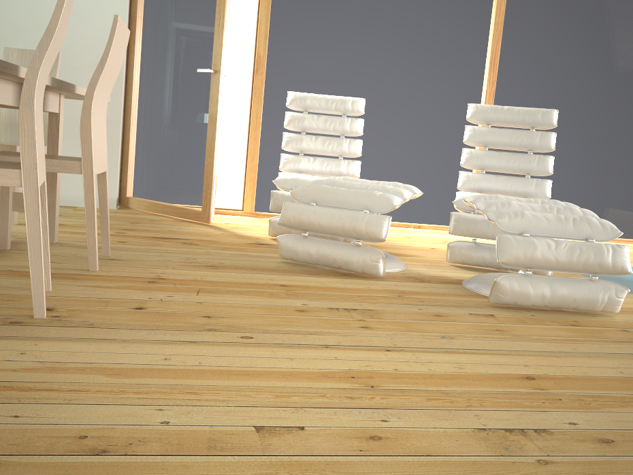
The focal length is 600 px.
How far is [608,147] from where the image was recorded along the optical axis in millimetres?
5164

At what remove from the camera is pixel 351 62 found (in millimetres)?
4678

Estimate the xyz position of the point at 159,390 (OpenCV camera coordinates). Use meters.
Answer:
(-0.36, 0.35, 1.38)

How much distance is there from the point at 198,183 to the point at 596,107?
135 inches

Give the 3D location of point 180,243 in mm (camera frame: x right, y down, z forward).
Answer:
(-730, 34, 3253)

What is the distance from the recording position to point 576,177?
516cm

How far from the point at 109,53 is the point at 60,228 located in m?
1.38

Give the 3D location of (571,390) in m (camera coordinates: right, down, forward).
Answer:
(0.68, 0.41, 1.62)

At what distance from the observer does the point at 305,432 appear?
1.25 metres

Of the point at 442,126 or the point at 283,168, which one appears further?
the point at 442,126

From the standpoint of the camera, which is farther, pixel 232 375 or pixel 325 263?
pixel 325 263

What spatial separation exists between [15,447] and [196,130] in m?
3.15

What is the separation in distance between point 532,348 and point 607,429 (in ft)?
1.86

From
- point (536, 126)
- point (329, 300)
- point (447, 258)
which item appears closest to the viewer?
point (329, 300)

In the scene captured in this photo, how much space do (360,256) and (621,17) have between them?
3776mm

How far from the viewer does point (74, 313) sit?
1.89 metres

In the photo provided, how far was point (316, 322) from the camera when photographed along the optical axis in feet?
6.64

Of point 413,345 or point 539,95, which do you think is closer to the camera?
point 413,345

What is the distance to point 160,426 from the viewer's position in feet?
3.99

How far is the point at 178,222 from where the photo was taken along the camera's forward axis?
4.06 meters

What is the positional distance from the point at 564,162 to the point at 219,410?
15.0 ft

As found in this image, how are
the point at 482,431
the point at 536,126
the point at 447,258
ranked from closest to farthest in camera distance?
the point at 482,431
the point at 447,258
the point at 536,126

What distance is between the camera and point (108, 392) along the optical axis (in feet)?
4.42
